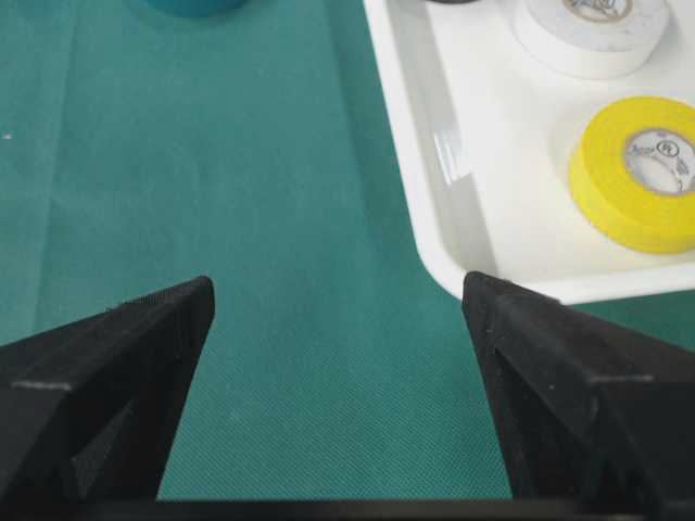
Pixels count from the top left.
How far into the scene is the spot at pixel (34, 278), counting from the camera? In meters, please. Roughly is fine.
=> 0.30
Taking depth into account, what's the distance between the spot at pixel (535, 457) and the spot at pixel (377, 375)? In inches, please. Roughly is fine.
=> 7
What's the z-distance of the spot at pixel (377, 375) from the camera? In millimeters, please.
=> 284
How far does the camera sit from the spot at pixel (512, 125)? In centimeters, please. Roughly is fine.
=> 34
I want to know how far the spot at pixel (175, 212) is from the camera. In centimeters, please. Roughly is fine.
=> 32
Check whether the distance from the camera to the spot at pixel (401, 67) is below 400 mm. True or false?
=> true
